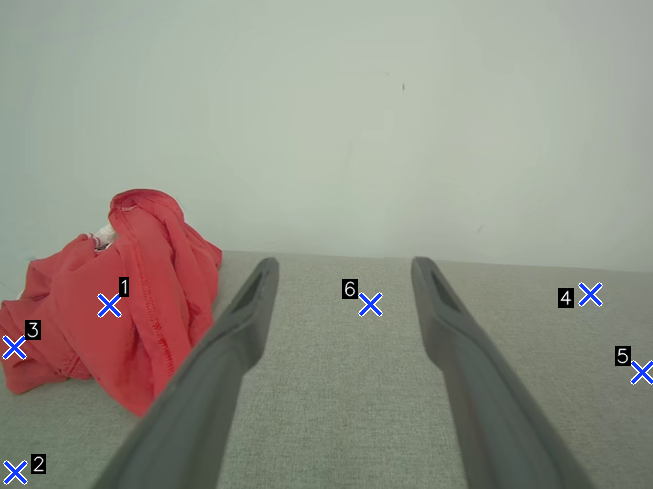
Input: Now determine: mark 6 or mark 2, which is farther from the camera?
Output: Mark 6.
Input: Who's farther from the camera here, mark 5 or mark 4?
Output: Mark 4.
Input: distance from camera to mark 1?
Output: 0.252 metres.
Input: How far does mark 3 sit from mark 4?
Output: 0.586 metres.
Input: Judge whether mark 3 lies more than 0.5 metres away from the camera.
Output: No.
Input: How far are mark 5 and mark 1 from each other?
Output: 0.452 metres.
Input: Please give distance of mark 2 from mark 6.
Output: 0.301 metres.
